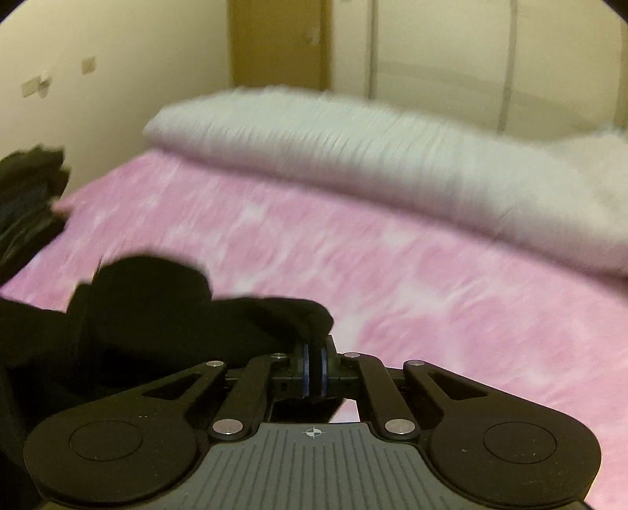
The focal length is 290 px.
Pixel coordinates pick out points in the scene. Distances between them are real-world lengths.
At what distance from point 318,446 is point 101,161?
79.31 inches

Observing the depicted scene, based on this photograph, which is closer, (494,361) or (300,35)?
(494,361)

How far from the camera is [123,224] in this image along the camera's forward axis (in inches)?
21.00

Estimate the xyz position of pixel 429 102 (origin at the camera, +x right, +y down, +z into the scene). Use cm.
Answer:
(74.3, -110.6, 156.3)

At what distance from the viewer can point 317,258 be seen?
446 millimetres

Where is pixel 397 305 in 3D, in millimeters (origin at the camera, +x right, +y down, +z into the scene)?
(108, 43, 374)

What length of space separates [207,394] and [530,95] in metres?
2.091

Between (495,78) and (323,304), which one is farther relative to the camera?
(495,78)

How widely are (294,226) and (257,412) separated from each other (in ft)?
1.504

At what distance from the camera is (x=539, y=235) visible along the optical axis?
417 millimetres

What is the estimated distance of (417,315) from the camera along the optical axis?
0.361 m

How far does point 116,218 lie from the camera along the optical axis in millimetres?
554

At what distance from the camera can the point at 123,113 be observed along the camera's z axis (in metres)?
1.360

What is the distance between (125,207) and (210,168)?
0.261 metres

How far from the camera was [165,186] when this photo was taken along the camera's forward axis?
2.193 feet

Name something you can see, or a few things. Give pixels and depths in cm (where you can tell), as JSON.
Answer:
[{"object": "bed", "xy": [393, 275], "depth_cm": 41.7}, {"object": "rolled white duvet", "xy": [353, 148], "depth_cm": 54.2}, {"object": "black garment", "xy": [157, 314]}, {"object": "wooden door", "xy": [278, 39], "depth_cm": 165.9}]

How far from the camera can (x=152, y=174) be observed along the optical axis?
734mm

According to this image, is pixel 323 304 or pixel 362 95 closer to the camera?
pixel 323 304
